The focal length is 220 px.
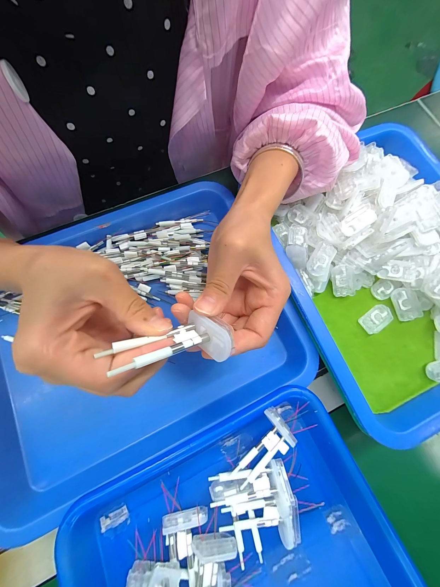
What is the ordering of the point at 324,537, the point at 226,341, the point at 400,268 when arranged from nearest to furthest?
the point at 226,341 → the point at 324,537 → the point at 400,268

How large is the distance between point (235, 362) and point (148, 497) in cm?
14.7

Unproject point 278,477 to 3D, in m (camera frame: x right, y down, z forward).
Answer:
(0.050, 0.157, 0.187)

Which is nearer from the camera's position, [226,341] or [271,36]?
[226,341]

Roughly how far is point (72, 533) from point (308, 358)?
0.253 m

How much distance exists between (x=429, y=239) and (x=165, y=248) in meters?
0.303

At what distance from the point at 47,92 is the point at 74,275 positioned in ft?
0.512

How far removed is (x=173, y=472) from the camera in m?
0.208

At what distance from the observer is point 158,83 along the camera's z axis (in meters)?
0.188

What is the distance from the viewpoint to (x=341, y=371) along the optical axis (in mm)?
209

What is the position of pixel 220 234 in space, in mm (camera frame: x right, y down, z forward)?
(1, -41, 152)

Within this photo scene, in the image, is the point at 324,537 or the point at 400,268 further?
the point at 400,268

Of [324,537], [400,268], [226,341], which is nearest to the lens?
[226,341]

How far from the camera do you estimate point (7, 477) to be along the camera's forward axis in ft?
0.644

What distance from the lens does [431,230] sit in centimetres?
24.1

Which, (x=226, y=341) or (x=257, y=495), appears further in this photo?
(x=257, y=495)

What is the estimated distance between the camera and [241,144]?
0.214 m

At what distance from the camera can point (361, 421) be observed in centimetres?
20.2

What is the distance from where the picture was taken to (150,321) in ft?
0.426

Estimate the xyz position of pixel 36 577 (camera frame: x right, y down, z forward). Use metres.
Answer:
(-0.164, 0.254, 0.195)

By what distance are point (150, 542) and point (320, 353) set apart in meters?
0.222

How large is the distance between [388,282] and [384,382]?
0.115m

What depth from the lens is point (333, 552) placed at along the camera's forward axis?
0.628 feet
